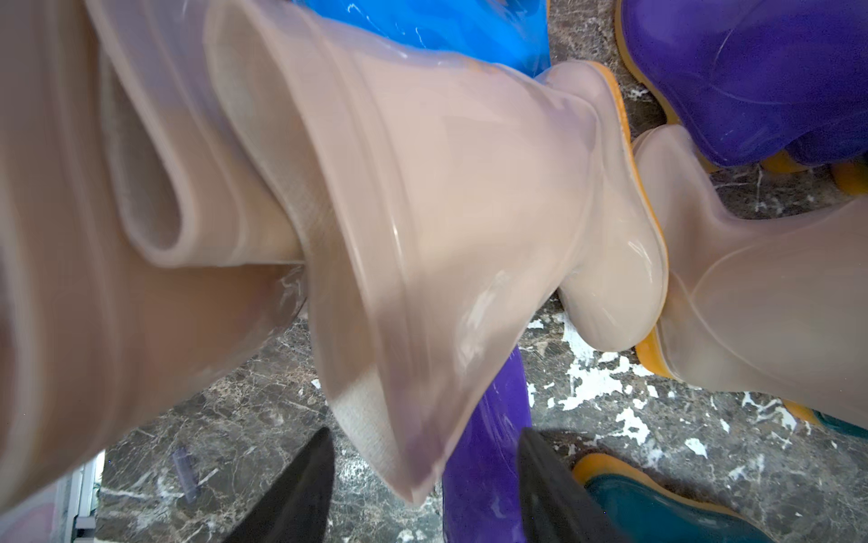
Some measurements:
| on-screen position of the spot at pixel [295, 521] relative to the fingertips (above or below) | below |
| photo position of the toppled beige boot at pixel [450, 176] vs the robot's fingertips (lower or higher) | higher |
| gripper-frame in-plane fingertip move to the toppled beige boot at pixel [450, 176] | 0.8 cm right, 7.1 cm up |
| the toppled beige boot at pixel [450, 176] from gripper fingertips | 7.7 cm |
